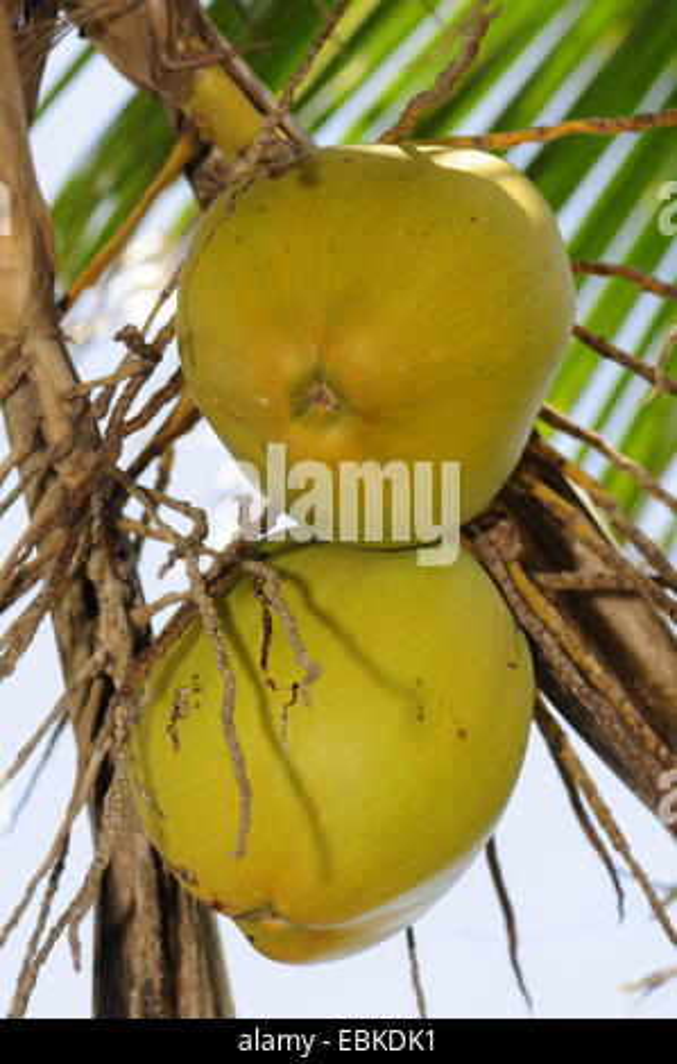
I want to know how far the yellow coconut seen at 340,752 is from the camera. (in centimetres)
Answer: 103
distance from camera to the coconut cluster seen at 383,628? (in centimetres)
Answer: 106
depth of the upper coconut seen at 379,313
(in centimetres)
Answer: 102
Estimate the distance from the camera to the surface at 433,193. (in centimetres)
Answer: 104
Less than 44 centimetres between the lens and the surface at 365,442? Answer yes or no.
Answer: no
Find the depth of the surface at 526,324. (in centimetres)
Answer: 104
